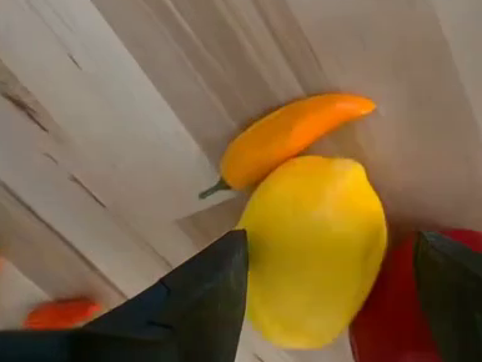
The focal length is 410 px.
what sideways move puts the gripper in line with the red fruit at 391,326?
1.6 cm to the right.
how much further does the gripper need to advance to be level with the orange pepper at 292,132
Approx. 2.6 cm.
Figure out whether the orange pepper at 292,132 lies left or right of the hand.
Left.
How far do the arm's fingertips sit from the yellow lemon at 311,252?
Approx. 0.8 cm.
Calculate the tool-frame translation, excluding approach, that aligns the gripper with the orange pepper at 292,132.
1.3 cm to the left, then 2.4 cm up.
